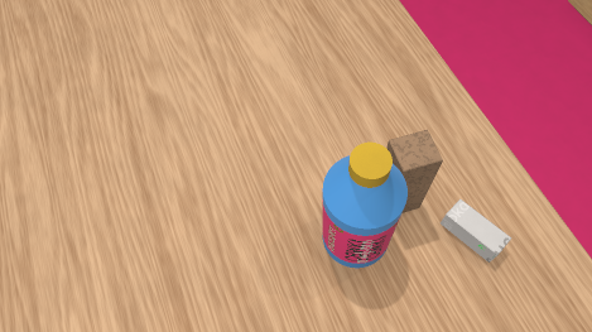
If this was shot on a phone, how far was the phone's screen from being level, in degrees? 30
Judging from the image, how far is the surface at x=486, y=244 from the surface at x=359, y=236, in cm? 14.0
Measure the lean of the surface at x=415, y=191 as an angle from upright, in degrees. 0
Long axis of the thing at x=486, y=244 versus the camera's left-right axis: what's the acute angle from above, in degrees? 46
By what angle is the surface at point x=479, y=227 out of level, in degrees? 0
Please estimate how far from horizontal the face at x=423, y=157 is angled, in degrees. 1
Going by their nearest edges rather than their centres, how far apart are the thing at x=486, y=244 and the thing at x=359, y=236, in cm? 5.3
